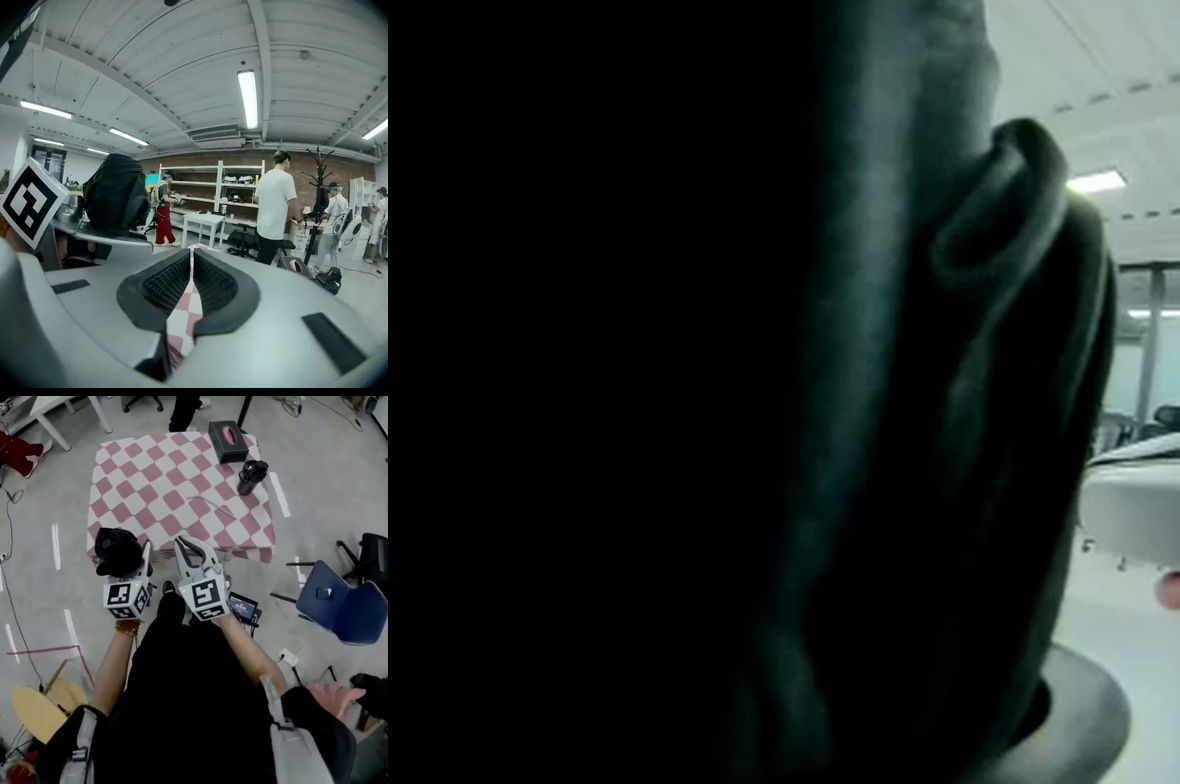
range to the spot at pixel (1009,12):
1.49 m.
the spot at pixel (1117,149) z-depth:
2.42 m.
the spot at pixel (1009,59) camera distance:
1.83 m.
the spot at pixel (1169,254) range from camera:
3.34 m.
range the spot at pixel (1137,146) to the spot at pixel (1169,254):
1.69 m.
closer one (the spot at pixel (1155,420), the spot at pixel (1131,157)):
The spot at pixel (1131,157).
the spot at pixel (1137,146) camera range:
2.30 m.
